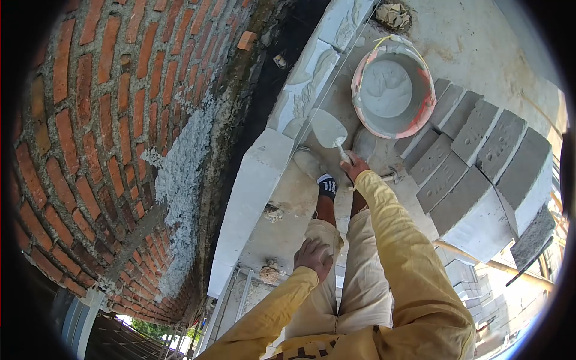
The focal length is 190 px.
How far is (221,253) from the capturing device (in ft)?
2.227

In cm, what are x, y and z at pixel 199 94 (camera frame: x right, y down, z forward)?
(-42.5, -36.7, 71.0)

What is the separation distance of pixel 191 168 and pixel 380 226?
39.49 inches

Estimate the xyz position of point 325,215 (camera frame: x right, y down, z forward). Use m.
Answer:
(0.122, 0.149, 0.664)

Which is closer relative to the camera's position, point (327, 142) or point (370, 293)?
point (370, 293)

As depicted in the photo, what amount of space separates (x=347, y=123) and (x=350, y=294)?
62.4 cm

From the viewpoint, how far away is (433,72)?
0.512 m

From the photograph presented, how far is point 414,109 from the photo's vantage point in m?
0.505

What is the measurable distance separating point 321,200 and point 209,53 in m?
0.770

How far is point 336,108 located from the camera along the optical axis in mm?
680

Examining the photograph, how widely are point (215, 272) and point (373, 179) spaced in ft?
2.890

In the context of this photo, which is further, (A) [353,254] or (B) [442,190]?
(A) [353,254]

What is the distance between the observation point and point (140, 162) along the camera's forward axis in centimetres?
49.5

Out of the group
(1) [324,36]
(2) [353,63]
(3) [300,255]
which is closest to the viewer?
(1) [324,36]

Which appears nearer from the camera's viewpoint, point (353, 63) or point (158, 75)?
point (158, 75)

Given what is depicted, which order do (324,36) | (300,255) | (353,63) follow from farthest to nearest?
(353,63)
(300,255)
(324,36)

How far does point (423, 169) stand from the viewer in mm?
508

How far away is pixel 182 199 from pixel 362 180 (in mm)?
1047

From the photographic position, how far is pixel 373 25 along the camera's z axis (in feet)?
1.615

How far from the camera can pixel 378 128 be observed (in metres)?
0.534

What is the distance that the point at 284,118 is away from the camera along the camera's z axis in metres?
0.547

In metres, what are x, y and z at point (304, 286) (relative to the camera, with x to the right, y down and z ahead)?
(0.031, 0.293, 0.419)

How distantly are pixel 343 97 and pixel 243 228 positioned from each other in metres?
0.601
